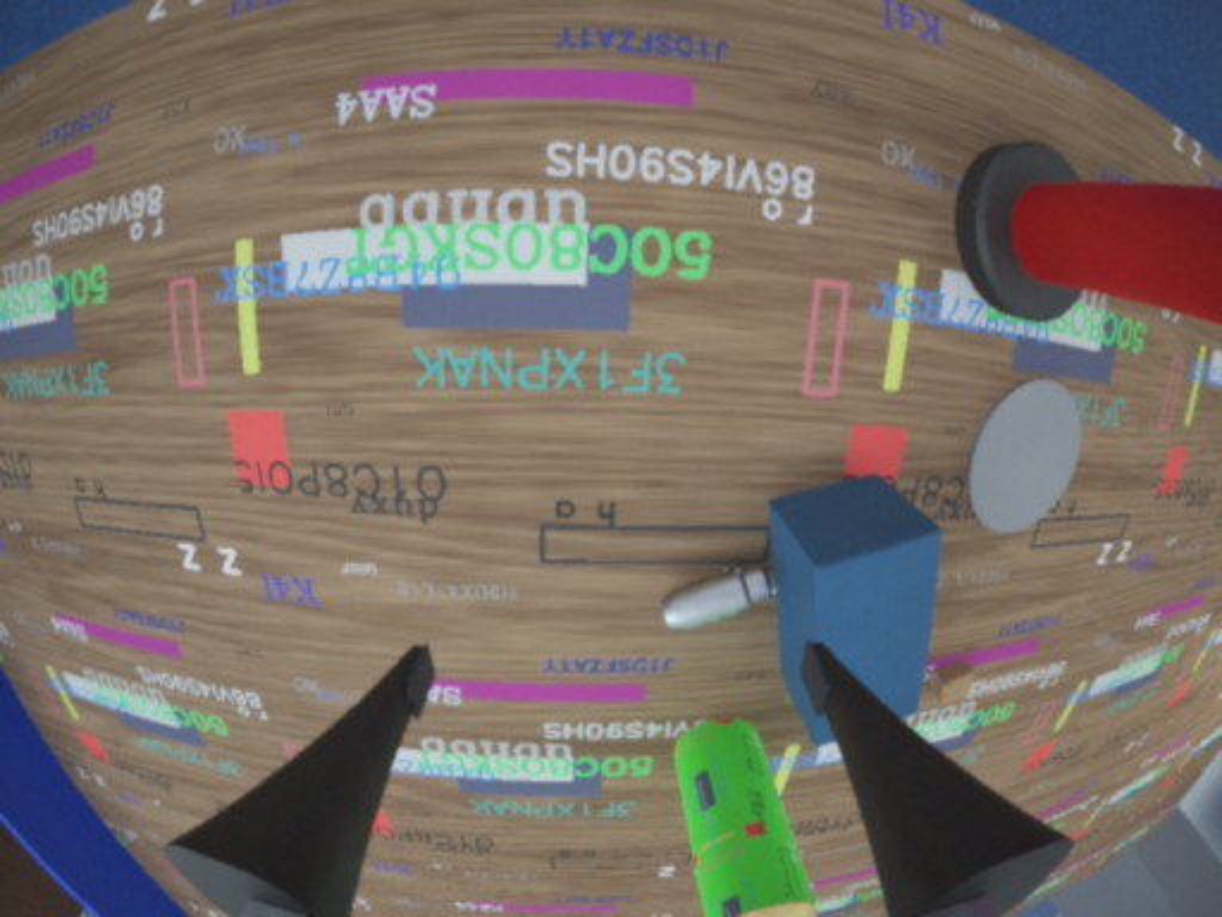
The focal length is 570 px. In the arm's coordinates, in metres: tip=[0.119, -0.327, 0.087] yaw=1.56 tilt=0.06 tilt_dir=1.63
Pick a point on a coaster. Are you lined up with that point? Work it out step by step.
Coaster: at (1022, 454)
Where the gripper would land: (595, 445)
Offset right in the image ≈ 0.236 m
Offset up in the image ≈ -0.009 m
Image right, in the arm's axes = (cos(yaw), sin(yaw)) = (cos(1.56), sin(1.56)) = (0.011, 1.000)
Image up, in the arm's axes = (-sin(yaw), cos(yaw)) = (-1.000, 0.011)
Move = offset right × image right + offset up × image up = 0.236 × (0.011, 1.000) + (-0.009) × (-1.000, 0.011) = (0.012, 0.236) m
New position = tip + move = (0.119, -0.327) + (0.012, 0.236) = (0.131, -0.091) m
Length of the move = √(0.012² + 0.236²) = 0.236 m
Lined up (within 0.02 m)? 0.236 ≥ 0.02, so no
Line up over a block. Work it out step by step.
Block: at (855, 588)
Where the gripper would land: (595, 445)
Offset right in the image ≈ 0.100 m
Offset up in the image ≈ -0.040 m
Image right, in the arm's axes = (cos(yaw), sin(yaw)) = (cos(1.56), sin(1.56)) = (0.011, 1.000)
Image up, in the arm's axes = (-sin(yaw), cos(yaw)) = (-1.000, 0.011)
Move = offset right × image right + offset up × image up = 0.100 × (0.011, 1.000) + (-0.040) × (-1.000, 0.011) = (0.041, 0.100) m
New position = tip + move = (0.119, -0.327) + (0.041, 0.100) = (0.160, -0.227) m
Length of the move = √(0.041² + 0.100²) = 0.108 m
Lined up to begin with (within 0.02 m)? 0.108 ≥ 0.02, so no
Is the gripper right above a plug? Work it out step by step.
Plug: at (714, 598)
Where the gripper would land: (595, 445)
Offset right in the image ≈ 0.054 m
Offset up in the image ≈ -0.069 m
Image right, in the arm's axes = (cos(yaw), sin(yaw)) = (cos(1.56), sin(1.56)) = (0.011, 1.000)
Image up, in the arm's axes = (-sin(yaw), cos(yaw)) = (-1.000, 0.011)
Move = offset right × image right + offset up × image up = 0.054 × (0.011, 1.000) + (-0.069) × (-1.000, 0.011) = (0.070, 0.053) m
New position = tip + move = (0.119, -0.327) + (0.070, 0.053) = (0.189, -0.274) m
Length of the move = √(0.070² + 0.053²) = 0.088 m
Lined up (within 0.02 m)? 0.088 ≥ 0.02, so no
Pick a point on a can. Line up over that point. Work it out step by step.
Can: at (738, 825)
Where the gripper would land: (595, 445)
Offset right in the image ≈ 0.064 m
Offset up in the image ≈ -0.170 m
Image right, in the arm's axes = (cos(yaw), sin(yaw)) = (cos(1.56), sin(1.56)) = (0.011, 1.000)
Image up, in the arm's axes = (-sin(yaw), cos(yaw)) = (-1.000, 0.011)
Move = offset right × image right + offset up × image up = 0.064 × (0.011, 1.000) + (-0.170) × (-1.000, 0.011) = (0.171, 0.062) m
New position = tip + move = (0.119, -0.327) + (0.171, 0.062) = (0.290, -0.265) m
Length of the move = √(0.171² + 0.062²) = 0.182 m
Lined up to begin with (within 0.02 m)? 0.182 ≥ 0.02, so no
